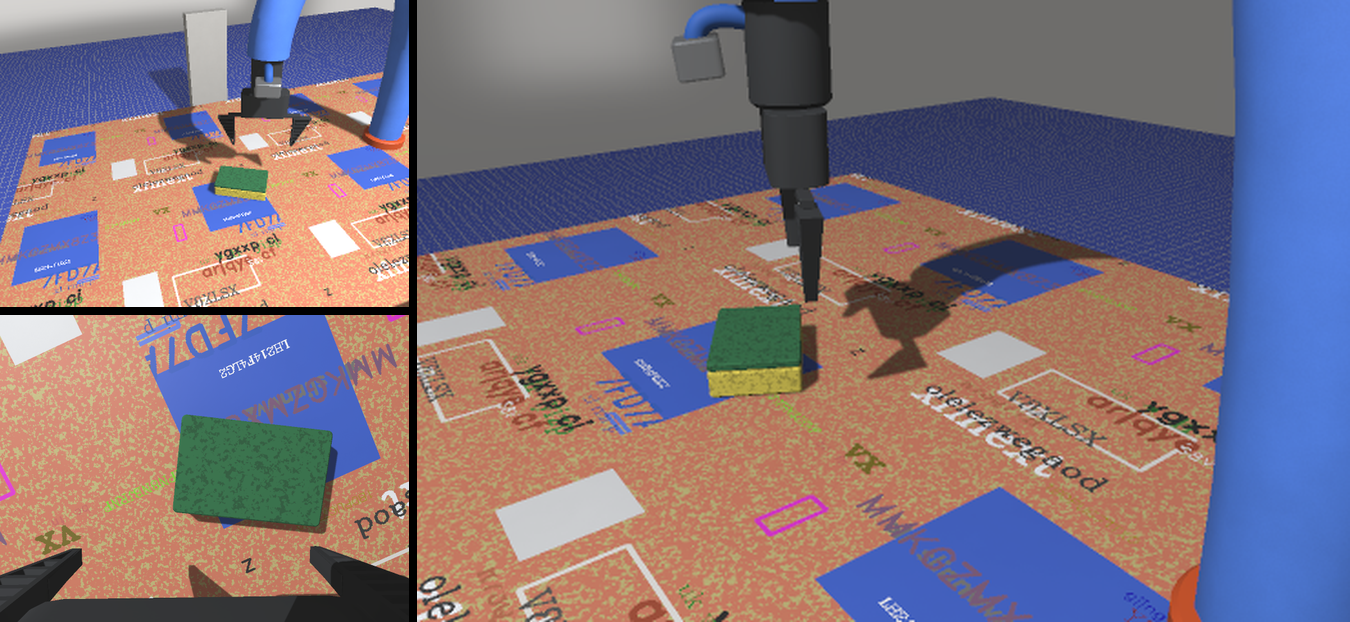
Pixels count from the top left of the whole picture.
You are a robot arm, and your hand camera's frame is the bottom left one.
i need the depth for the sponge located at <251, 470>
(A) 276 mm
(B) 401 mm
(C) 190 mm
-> (C)
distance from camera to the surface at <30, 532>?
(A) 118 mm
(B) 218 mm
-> (B)
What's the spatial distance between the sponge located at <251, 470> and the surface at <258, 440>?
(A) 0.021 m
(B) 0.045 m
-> (A)
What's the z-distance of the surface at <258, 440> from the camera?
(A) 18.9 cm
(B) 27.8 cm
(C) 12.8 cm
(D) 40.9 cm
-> (A)
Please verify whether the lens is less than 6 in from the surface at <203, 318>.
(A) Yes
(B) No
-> (B)
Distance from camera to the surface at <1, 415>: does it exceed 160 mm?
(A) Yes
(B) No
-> (A)
